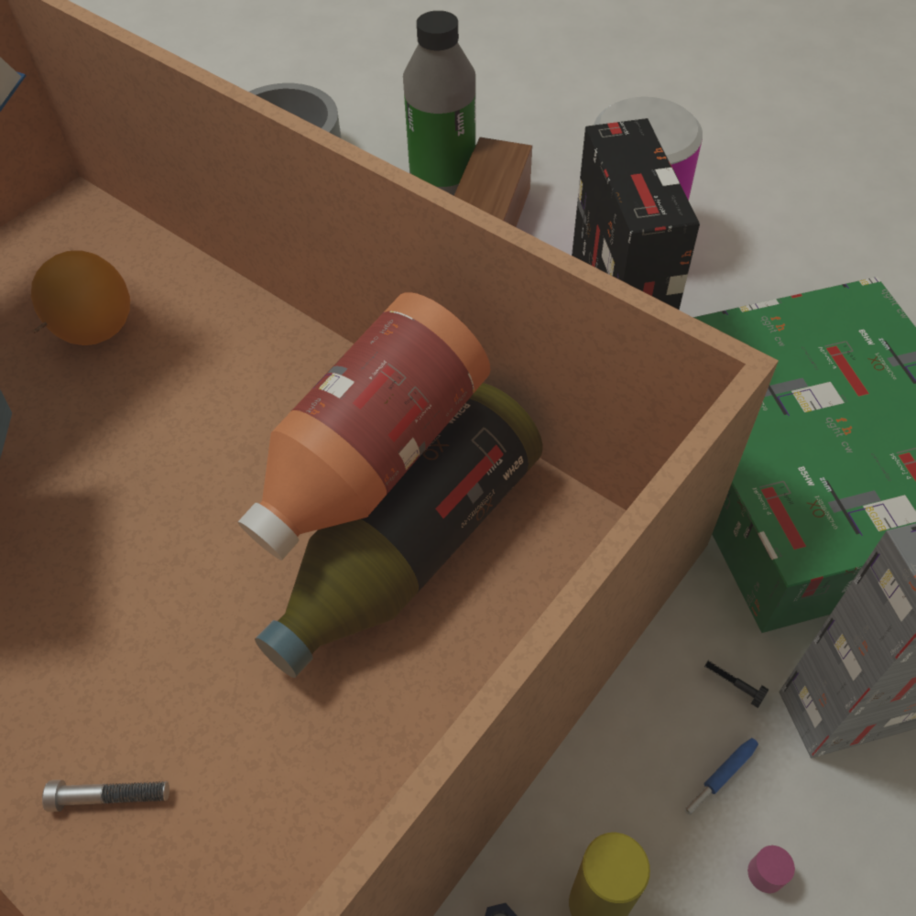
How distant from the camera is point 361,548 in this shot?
1.676 feet

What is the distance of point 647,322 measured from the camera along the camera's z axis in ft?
1.55

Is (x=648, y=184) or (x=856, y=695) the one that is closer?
(x=856, y=695)

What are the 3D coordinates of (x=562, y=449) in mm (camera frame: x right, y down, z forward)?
(65, -5, 598)

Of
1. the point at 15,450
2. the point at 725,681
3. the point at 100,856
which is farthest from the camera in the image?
the point at 15,450

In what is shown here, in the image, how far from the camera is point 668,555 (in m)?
0.48

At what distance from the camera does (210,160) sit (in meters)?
0.64

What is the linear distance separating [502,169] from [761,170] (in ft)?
0.74

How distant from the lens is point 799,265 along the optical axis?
726mm

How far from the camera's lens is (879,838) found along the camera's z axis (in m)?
0.48

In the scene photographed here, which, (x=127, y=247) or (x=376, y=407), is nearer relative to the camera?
(x=376, y=407)

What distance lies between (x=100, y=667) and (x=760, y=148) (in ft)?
2.14

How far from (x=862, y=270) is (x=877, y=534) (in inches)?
11.06

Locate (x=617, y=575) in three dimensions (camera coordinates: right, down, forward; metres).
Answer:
(0.067, 0.049, 0.400)

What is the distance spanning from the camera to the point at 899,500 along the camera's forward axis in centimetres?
53.5

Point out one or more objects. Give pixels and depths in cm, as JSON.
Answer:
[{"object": "box", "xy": [821, 447], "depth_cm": 55.7}]

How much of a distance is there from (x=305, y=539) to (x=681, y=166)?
348mm

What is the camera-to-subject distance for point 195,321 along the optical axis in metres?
0.70
